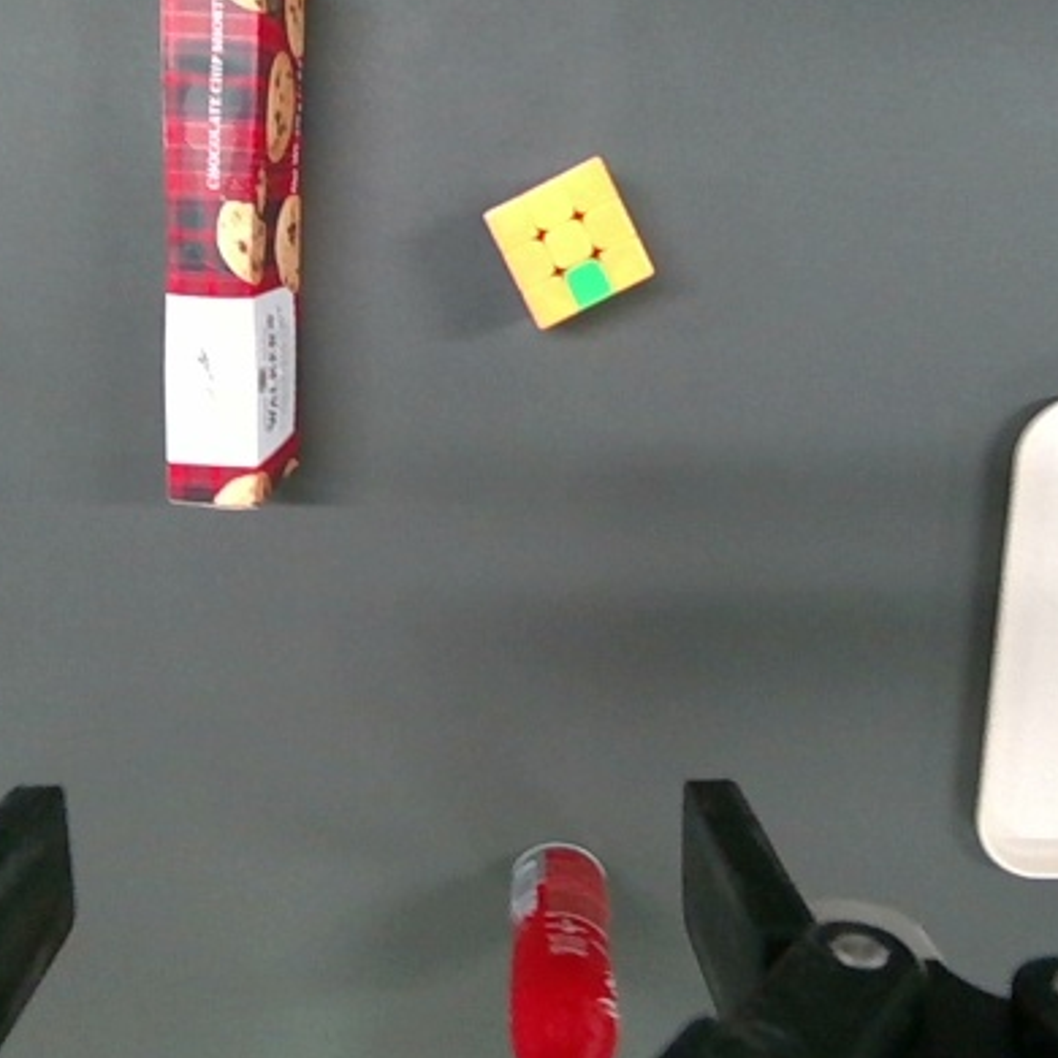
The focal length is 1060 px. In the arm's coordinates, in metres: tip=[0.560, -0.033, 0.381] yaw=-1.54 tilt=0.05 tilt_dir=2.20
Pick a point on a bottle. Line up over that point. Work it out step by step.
Bottle: pixel (560, 910)
Where the gripper would land: (449, 406)
Gap right in the picture ≈ 0.054 m
Gap up in the picture ≈ -0.241 m
Picture right, in the arm's axes = (cos(yaw), sin(yaw)) = (cos(-1.54), sin(-1.54)) = (0.031, -1.000)
Picture up, in the arm's axes = (-sin(yaw), cos(yaw)) = (1.000, 0.031)
Move = gap right · picture right + gap up · picture up = 0.054 · (0.031, -1.000) + (-0.241) · (1.000, 0.031) = (-0.239, -0.061) m
New position = tip + move = (0.560, -0.033) + (-0.239, -0.061) = (0.321, -0.094) m
Length of the move = √((-0.239)² + (-0.061)²) = 0.247 m
Lined up to begin with (within 0.02 m)? 0.247 ≥ 0.02, so no
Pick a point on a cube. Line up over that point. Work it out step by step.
Cube: pixel (565, 237)
Where the gripper would land: (449, 406)
Gap right in the picture ≈ 0.053 m
Gap up in the picture ≈ 0.082 m
Picture right, in the arm's axes = (cos(yaw), sin(yaw)) = (cos(-1.54), sin(-1.54)) = (0.031, -1.000)
Picture up, in the arm's axes = (-sin(yaw), cos(yaw)) = (1.000, 0.031)
Move = gap right · picture right + gap up · picture up = 0.053 · (0.031, -1.000) + 0.082 · (1.000, 0.031) = (0.084, -0.050) m
New position = tip + move = (0.560, -0.033) + (0.084, -0.050) = (0.644, -0.083) m
Length of the move = √(0.084² + (-0.050)²) = 0.098 m
Lined up to begin with (within 0.02 m)? 0.098 ≥ 0.02, so no
